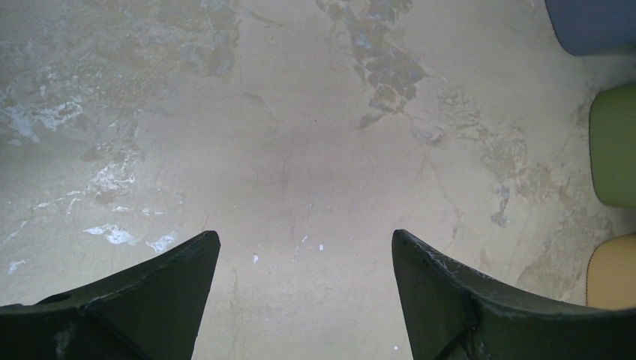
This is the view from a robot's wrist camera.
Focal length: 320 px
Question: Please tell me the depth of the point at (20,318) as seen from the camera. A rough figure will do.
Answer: About 0.05 metres

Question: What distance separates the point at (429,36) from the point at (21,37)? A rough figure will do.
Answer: About 0.41 metres

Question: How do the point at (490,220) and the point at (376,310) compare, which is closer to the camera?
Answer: The point at (376,310)

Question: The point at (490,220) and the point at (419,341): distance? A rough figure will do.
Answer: About 0.39 metres

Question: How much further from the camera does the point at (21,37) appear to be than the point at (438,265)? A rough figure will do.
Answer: About 0.16 metres

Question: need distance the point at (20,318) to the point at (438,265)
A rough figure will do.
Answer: About 0.10 metres

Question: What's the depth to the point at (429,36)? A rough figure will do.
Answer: About 0.40 metres

